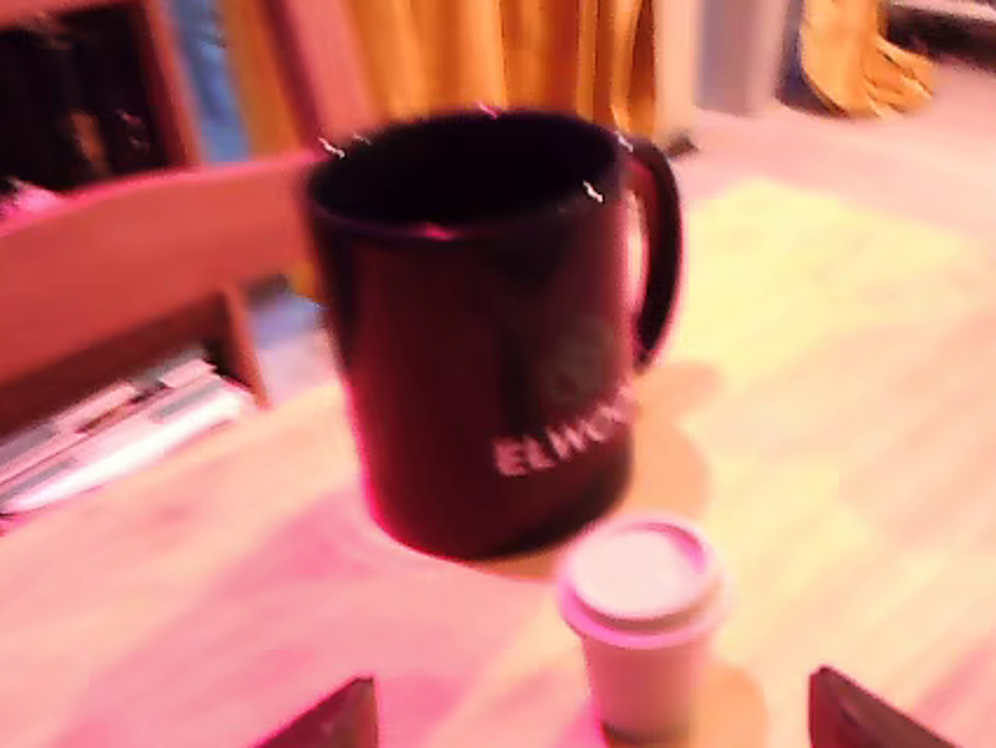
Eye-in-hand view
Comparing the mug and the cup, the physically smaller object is the cup.
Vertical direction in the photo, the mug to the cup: down.
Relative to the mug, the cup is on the right in the image.
